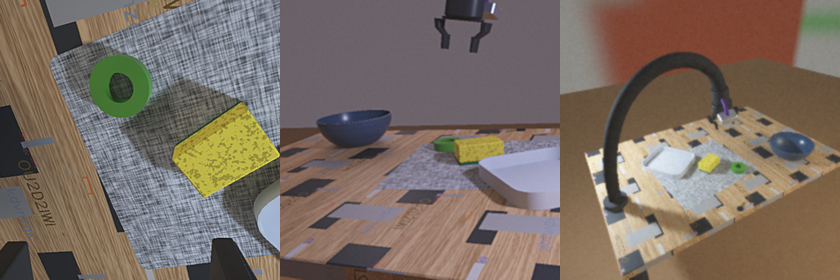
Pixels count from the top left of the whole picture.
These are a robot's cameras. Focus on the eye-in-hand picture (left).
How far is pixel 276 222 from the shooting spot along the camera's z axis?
0.311 m

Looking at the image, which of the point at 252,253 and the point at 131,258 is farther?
the point at 131,258

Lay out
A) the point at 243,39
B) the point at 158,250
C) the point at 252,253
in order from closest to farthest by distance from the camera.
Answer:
the point at 243,39 < the point at 252,253 < the point at 158,250

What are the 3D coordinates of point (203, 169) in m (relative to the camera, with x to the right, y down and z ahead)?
(0.066, 0.031, 0.265)

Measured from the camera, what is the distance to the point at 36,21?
28.7 centimetres

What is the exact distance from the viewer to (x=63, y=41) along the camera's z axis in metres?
0.289

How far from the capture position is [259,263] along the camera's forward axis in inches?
13.54

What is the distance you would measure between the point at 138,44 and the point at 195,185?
162 mm

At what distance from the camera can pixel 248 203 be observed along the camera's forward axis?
0.313 m

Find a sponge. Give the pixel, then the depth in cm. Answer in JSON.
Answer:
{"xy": [224, 150], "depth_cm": 25.3}

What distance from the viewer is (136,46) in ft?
0.896

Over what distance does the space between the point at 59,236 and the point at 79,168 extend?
0.131 metres

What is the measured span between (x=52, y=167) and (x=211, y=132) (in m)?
0.222

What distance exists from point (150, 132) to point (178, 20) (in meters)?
0.124

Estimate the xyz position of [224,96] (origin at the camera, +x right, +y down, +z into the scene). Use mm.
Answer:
(91, -47, 272)

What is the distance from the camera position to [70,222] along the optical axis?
388 millimetres

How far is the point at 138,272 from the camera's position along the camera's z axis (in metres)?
0.397

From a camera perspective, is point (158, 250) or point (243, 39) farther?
point (158, 250)
